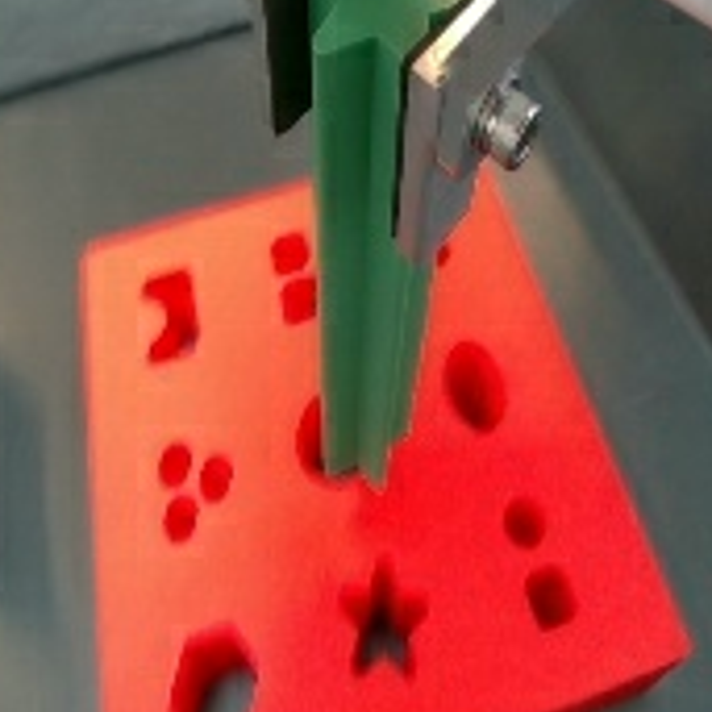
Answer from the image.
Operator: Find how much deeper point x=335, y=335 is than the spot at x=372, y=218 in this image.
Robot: roughly 2.9 centimeters
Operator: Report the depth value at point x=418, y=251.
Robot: roughly 13.4 centimeters
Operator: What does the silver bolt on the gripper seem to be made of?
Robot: It seems to be made of shiny metal.
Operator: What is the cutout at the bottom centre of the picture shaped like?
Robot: A five-pointed star.
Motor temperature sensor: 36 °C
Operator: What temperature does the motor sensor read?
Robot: 36 °C
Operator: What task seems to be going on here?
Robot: The gripper seems to be fitting a green peg into a matching hole in a red block.
